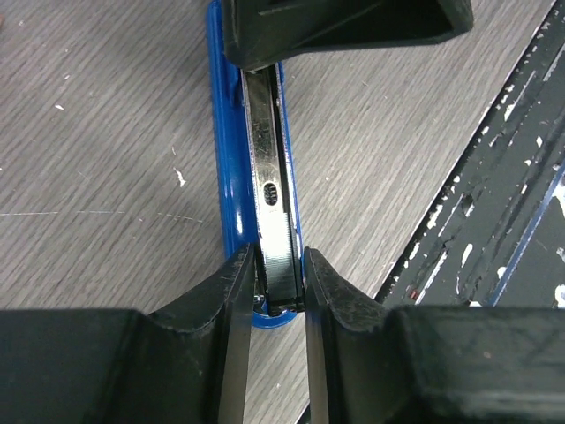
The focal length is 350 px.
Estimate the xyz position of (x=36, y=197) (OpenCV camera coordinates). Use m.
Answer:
(-0.102, -0.007, 0.143)

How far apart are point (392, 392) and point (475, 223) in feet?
0.618

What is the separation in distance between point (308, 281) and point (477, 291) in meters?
0.138

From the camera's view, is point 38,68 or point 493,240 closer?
point 38,68

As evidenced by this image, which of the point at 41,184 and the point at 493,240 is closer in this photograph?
the point at 41,184

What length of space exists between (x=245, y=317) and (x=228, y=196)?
6.0 centimetres

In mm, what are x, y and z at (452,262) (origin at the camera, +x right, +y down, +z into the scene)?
(96, 28, 195)

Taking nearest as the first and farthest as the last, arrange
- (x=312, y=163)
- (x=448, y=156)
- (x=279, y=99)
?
(x=279, y=99) < (x=312, y=163) < (x=448, y=156)

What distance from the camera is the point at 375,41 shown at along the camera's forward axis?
98 mm

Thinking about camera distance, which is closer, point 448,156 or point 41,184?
point 41,184

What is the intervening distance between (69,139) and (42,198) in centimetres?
2.7

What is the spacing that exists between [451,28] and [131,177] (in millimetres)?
132

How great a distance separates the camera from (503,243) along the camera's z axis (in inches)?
8.03

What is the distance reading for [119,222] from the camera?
5.94 inches

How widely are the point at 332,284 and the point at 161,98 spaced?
0.116 m

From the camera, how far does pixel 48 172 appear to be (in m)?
0.144

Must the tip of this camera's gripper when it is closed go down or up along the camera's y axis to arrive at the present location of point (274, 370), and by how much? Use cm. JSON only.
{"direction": "down", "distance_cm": 5.9}

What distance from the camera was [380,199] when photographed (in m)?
0.184

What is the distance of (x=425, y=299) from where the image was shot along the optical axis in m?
0.189

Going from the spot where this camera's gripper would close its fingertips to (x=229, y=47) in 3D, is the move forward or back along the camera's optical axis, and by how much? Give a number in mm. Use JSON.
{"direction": "back", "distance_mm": 35}

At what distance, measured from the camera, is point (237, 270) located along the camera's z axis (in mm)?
112

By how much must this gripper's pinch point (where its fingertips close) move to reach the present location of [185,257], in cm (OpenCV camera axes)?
(-4.2, 0.3, 0.8)

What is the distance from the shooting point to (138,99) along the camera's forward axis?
0.154 meters

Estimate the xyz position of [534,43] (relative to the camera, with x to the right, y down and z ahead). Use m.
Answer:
(0.158, -0.107, 0.216)

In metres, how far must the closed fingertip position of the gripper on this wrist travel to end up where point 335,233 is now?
0.040

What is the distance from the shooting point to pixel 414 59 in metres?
0.192

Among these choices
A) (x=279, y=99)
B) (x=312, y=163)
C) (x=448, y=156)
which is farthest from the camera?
(x=448, y=156)
